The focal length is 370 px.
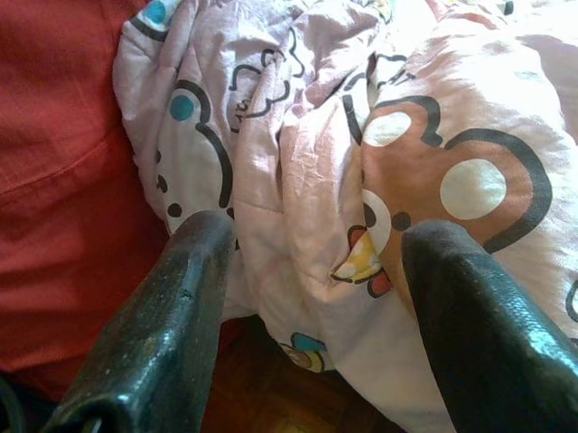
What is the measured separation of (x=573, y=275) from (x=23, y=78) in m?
0.419

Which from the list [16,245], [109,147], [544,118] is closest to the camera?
[544,118]

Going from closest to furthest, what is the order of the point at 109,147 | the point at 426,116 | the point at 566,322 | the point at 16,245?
1. the point at 566,322
2. the point at 426,116
3. the point at 16,245
4. the point at 109,147

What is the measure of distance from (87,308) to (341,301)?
0.325 metres

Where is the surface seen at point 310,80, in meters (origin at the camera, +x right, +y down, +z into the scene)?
(0.021, -0.142, 0.388)

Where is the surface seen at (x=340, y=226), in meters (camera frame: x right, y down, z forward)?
(0.041, 0.011, 0.306)

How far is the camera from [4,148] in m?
0.304

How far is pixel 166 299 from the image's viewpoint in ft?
0.203

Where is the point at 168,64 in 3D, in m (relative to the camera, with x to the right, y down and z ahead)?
(-0.128, -0.157, 0.381)

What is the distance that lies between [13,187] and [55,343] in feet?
0.690

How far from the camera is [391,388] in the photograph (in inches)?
12.93

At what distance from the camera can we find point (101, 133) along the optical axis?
0.389 metres

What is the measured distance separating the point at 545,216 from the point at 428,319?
179 mm

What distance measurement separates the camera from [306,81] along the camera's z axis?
38.4 cm

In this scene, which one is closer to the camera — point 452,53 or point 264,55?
point 452,53

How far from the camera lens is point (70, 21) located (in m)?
0.313

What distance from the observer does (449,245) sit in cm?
8.1

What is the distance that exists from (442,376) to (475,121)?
228mm

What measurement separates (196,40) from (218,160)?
0.127 m

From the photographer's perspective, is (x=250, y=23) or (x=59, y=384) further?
(x=59, y=384)

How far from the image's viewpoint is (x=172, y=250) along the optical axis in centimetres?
7.6

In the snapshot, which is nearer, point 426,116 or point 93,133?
point 426,116

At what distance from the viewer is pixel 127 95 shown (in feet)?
1.269
